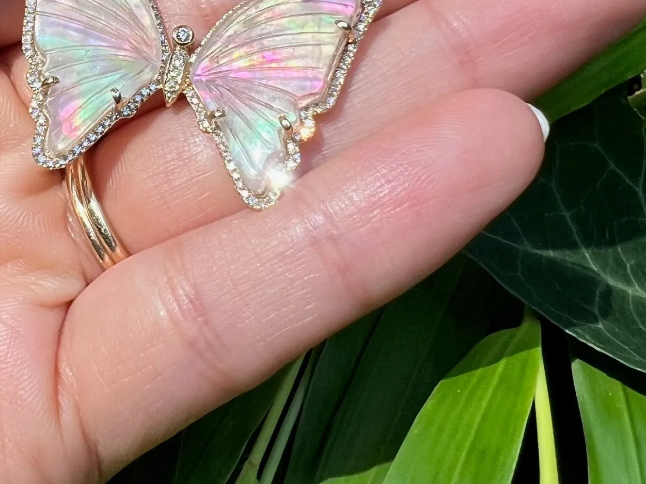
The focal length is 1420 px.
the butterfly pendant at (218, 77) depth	16.2 cm
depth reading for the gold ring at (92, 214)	15.7 cm
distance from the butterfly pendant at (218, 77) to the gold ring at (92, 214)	2.1 cm
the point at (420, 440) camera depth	14.7 cm
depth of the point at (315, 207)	14.8 cm
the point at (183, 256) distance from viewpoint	15.1 cm
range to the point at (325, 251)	14.6 cm
